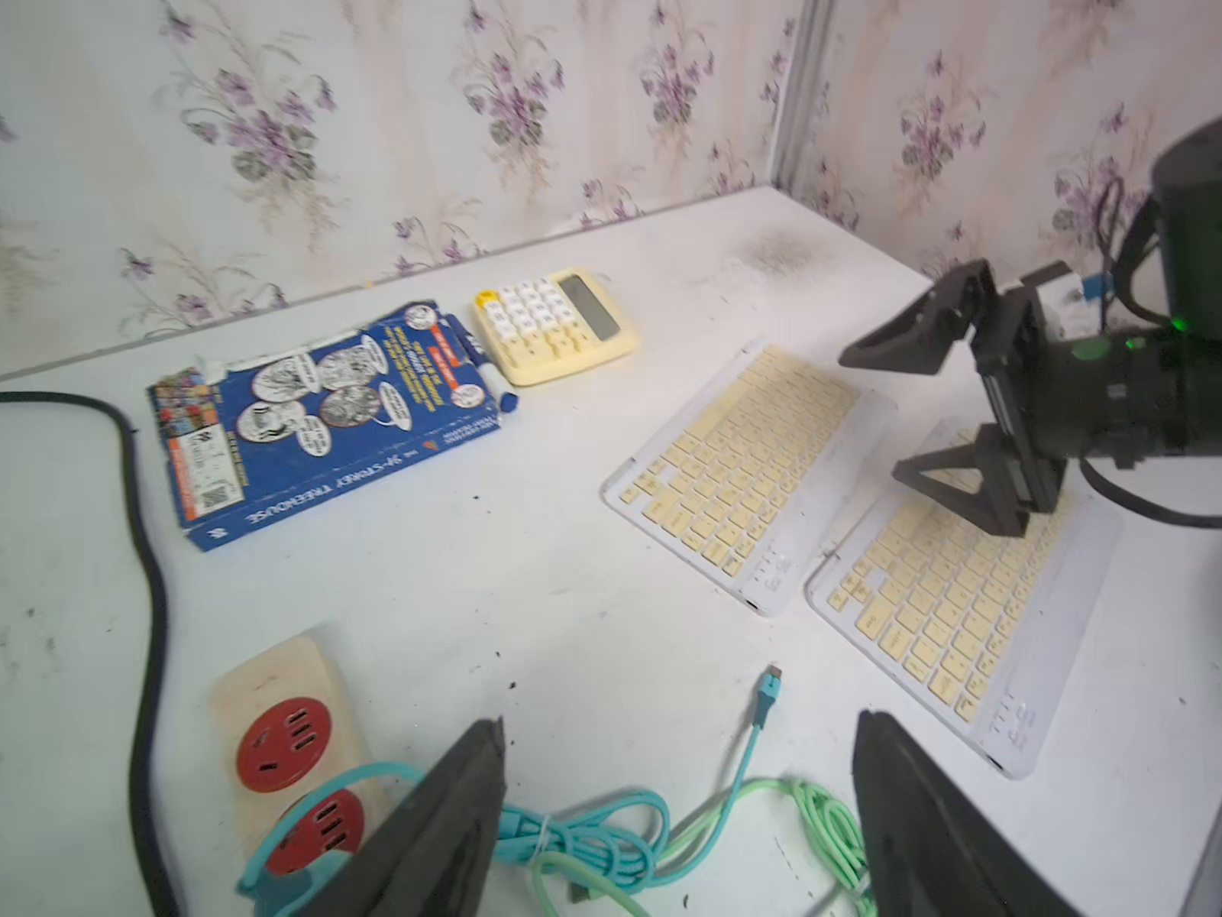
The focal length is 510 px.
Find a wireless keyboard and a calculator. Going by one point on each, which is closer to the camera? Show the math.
Wireless keyboard: at (738, 485), depth ≈ 38.6 cm
Calculator: at (554, 329), depth ≈ 45.3 cm
Compare the depths: 38.6 < 45.3
Answer: wireless keyboard
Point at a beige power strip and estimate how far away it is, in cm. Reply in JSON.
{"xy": [290, 740], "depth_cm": 23.2}
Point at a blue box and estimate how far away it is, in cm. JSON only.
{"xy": [279, 431], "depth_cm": 34.6}
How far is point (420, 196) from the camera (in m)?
0.548
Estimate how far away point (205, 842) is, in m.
0.229
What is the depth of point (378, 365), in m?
0.393
